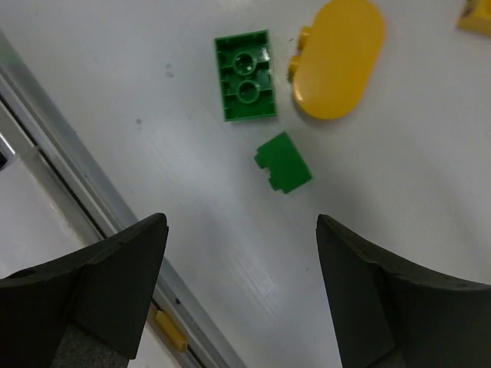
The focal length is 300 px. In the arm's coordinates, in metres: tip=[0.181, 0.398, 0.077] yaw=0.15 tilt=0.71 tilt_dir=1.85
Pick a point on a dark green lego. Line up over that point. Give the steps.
Dark green lego: pixel (242, 54)
Going straight down, the gripper lands at: (254, 195)
Error right in the picture: about -0.003 m
Error up in the picture: about 0.086 m
Picture right, in the arm's axes = (cos(yaw), sin(yaw)) = (cos(0.15), sin(0.15)) = (0.989, 0.149)
Picture up, in the arm's axes = (-sin(yaw), cos(yaw)) = (-0.149, 0.989)
Move = error right * picture right + error up * picture up = -0.003 * (0.989, 0.149) + 0.086 * (-0.149, 0.989) = (-0.016, 0.085) m
Target = tip + move = (0.181, 0.398) + (-0.016, 0.085) = (0.165, 0.483) m
Length of the move = sqrt((-0.016)^2 + 0.085^2) = 0.086 m
Lined up before the move (within 0.02 m)? 0.086 >= 0.02, so no
